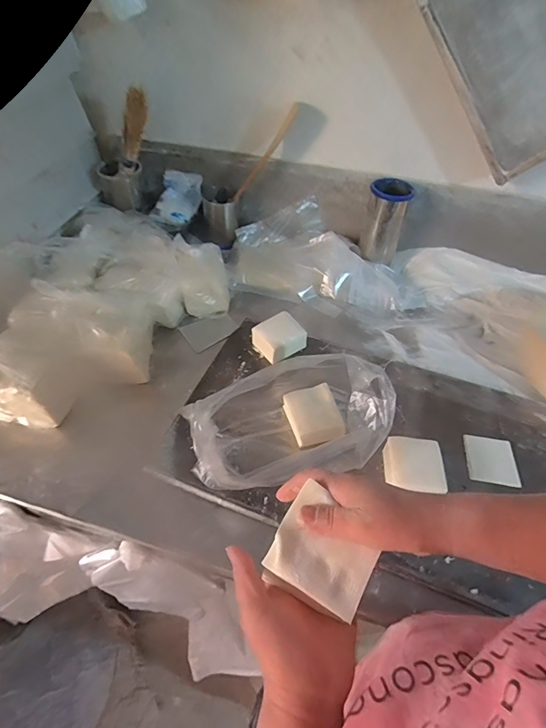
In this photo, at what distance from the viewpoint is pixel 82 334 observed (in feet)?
2.103

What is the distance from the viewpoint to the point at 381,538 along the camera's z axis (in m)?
0.295

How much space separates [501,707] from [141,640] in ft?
3.860

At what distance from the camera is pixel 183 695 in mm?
1050

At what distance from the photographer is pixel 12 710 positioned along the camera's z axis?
3.263 ft

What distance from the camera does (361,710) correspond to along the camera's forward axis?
10.39 inches

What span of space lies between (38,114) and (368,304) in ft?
2.661

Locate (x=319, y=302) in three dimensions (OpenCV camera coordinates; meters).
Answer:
(0.105, -0.140, 0.894)

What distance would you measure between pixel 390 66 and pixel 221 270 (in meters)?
0.496

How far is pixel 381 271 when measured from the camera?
3.041ft

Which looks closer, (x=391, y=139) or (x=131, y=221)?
(x=391, y=139)

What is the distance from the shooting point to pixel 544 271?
3.136 feet

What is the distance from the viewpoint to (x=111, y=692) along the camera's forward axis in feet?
3.455

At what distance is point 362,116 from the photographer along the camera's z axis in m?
0.814

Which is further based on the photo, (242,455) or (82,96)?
(82,96)

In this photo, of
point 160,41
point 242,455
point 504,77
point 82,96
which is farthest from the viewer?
point 82,96

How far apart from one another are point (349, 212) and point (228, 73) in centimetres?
39.4

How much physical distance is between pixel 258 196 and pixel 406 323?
49.5 centimetres

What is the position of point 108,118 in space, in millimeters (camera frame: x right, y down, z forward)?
(-398, -592, 949)

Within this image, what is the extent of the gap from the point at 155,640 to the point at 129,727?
0.620 ft

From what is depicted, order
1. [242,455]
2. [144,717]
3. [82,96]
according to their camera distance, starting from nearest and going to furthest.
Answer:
[242,455] < [82,96] < [144,717]

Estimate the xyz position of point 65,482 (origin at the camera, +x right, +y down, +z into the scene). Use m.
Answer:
(-0.309, 0.177, 0.587)

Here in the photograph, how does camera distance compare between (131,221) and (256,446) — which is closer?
(256,446)
